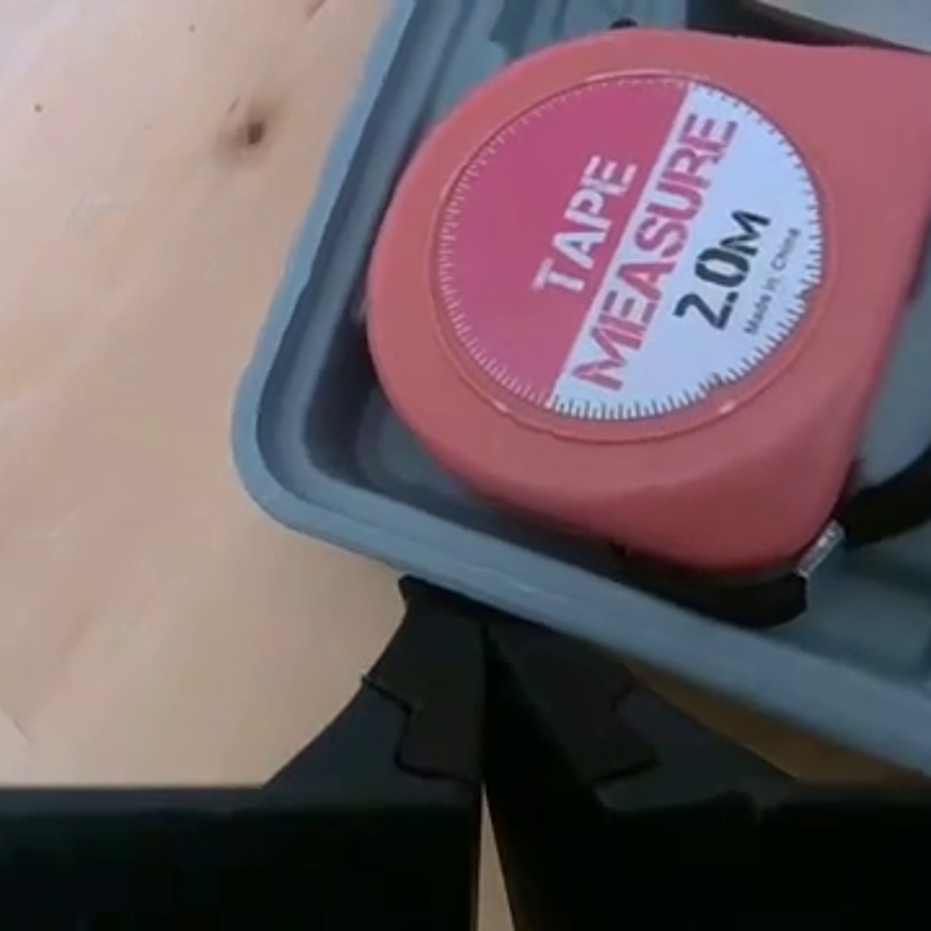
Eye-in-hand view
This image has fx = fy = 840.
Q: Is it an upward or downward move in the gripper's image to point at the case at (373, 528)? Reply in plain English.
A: In the wrist camera image, pointing straight at the case at (373, 528) requires the gripper to move up.
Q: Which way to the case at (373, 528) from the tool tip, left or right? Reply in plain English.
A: From the hand's current position, the case at (373, 528) is to the left.
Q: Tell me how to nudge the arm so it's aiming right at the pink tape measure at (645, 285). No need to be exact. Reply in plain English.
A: For the TCP to aim directly at the pink tape measure at (645, 285), the required in-plane correction is 14 millimeters to the right and 45 millimeters up.
